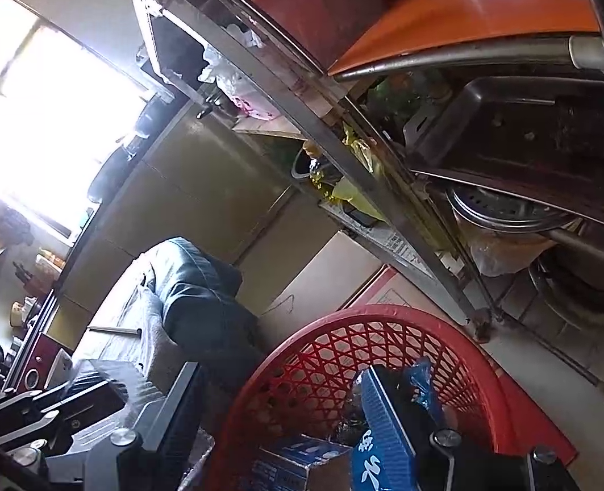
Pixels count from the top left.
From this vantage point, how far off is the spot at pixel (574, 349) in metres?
0.46 meters.
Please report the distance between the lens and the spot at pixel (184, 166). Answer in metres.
1.54 meters.
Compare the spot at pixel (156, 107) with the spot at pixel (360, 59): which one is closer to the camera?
The spot at pixel (360, 59).
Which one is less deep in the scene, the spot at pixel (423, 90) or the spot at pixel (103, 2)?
The spot at pixel (423, 90).
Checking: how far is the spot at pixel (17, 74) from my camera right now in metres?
1.50 meters.
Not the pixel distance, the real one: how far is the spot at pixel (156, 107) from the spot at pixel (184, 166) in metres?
0.49 meters.
